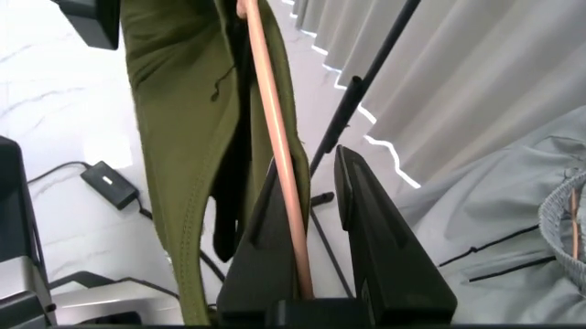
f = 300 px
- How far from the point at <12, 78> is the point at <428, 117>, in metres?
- around 1.862 m
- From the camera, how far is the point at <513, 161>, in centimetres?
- around 48.3 cm
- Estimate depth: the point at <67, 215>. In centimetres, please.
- around 105.6 cm
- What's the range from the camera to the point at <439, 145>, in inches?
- around 49.7 in
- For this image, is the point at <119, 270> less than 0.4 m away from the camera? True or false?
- false
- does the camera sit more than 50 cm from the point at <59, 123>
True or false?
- true
